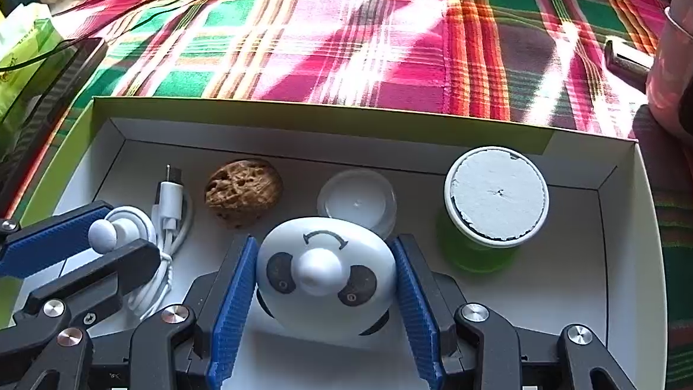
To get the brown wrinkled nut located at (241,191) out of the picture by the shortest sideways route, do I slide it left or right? left
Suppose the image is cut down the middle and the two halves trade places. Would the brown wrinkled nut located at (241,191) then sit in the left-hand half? no
